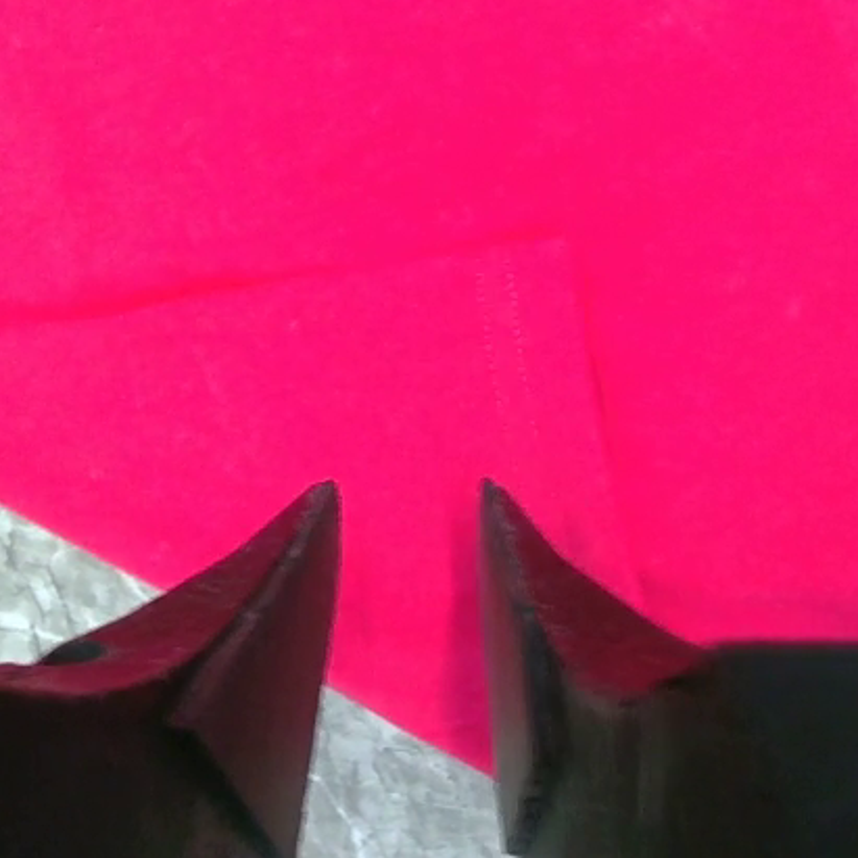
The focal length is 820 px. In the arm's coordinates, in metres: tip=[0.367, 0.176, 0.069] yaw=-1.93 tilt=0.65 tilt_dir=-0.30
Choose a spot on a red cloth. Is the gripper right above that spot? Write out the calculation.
Red cloth: pixel (170, 218)
Going straight down, the gripper lands at: (423, 430)
Offset right in the image ≈ -0.059 m
Offset up in the image ≈ 0.050 m
Image right, in the arm's axes = (cos(yaw), sin(yaw)) = (cos(-1.93), sin(-1.93)) = (-0.352, -0.936)
Image up, in the arm's axes = (-sin(yaw), cos(yaw)) = (0.936, -0.352)
Move = offset right × image right + offset up × image up = -0.059 × (-0.352, -0.936) + 0.050 × (0.936, -0.352) = (0.068, 0.038) m
Goal = tip + move = (0.367, 0.176) + (0.068, 0.038) = (0.435, 0.214) m
Length of the move = √(0.068² + 0.038²) = 0.078 m
Lined up (within 0.02 m)? 0.078 ≥ 0.02, so no
